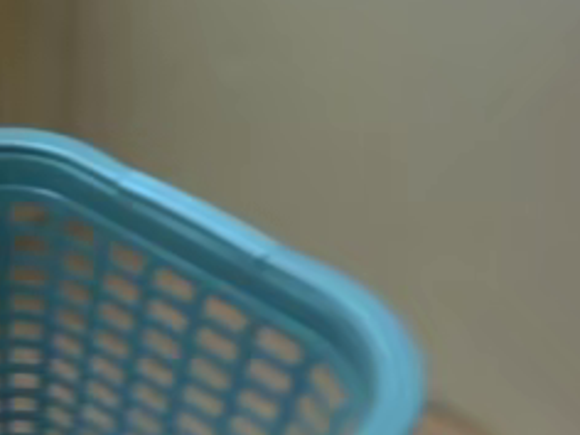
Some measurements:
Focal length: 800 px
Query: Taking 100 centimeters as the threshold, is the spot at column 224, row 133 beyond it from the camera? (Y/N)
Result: N.
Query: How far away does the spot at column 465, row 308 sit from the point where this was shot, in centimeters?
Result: Approx. 68.1 centimeters.
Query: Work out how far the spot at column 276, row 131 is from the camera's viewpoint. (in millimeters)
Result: Approx. 697 millimeters.
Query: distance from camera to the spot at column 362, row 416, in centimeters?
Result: Approx. 36.3 centimeters.
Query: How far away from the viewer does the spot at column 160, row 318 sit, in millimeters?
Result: Approx. 460 millimeters.
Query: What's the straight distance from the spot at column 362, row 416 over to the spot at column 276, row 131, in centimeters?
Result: Approx. 37.5 centimeters.
